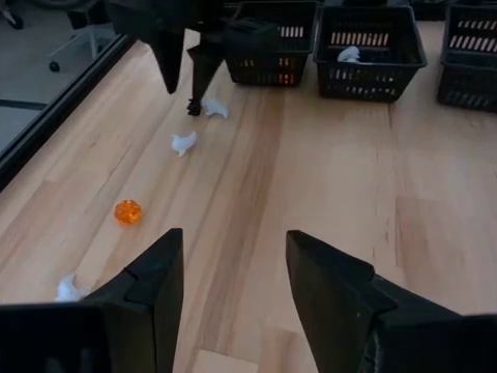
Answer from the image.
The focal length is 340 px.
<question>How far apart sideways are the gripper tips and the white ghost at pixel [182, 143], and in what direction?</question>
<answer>From here, 4.9 centimeters left.</answer>
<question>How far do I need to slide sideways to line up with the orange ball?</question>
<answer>Roughly 9.3 centimeters left.</answer>
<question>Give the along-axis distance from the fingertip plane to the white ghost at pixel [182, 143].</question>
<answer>Approx. 25.8 centimeters.</answer>
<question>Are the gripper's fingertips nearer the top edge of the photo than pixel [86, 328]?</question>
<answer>Yes.</answer>
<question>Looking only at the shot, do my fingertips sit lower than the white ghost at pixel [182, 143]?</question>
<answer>Yes.</answer>
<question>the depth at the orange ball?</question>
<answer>30.5 centimeters, roughly.</answer>
